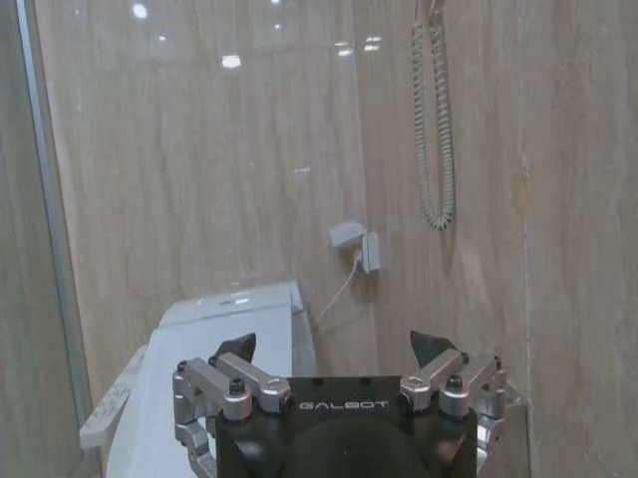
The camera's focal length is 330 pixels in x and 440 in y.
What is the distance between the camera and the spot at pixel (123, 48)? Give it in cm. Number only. 98.9
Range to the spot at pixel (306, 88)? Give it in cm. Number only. 104.9
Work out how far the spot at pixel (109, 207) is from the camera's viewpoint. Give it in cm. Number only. 101.3
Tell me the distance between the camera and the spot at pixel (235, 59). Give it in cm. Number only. 102.1
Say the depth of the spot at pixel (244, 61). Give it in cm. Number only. 102.4
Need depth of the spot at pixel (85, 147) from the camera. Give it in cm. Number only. 99.5
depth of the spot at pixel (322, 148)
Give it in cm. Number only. 106.7
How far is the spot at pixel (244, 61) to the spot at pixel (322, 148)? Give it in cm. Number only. 32.5
